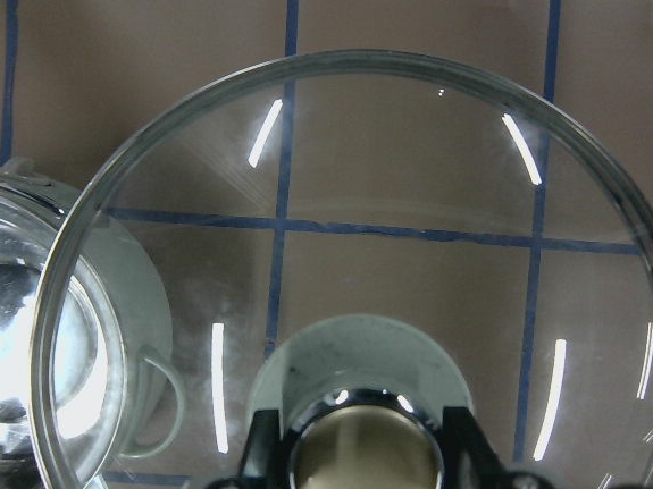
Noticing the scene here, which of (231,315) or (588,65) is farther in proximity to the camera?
(588,65)

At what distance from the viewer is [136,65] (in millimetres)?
460

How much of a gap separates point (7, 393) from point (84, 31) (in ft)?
1.032

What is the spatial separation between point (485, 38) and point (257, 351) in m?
0.344

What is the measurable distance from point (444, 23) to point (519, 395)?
0.348 m

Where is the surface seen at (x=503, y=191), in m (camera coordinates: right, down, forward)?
(0.148, -0.045, 0.443)

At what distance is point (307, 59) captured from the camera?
0.196 m

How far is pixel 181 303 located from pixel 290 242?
0.113 metres

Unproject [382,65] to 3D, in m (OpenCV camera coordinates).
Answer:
(0.020, -0.066, 0.195)

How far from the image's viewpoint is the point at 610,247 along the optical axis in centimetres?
46.9

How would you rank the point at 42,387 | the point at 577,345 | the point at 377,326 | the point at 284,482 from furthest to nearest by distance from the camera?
the point at 577,345, the point at 42,387, the point at 377,326, the point at 284,482

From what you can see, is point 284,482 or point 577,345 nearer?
point 284,482

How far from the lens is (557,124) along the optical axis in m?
0.195

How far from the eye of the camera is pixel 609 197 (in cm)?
19.8

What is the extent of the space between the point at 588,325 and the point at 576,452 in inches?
4.29

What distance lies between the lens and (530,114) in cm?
19.7

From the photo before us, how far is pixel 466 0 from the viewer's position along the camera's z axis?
1.568 feet

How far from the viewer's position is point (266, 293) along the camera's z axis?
470mm

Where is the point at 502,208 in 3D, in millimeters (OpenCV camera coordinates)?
(152, -31, 457)

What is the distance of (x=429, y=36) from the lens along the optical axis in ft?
1.564

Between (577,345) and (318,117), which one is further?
(577,345)

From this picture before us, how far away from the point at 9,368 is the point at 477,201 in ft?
1.365

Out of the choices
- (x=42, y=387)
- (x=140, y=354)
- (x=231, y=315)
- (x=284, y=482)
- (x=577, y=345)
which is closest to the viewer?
(x=284, y=482)
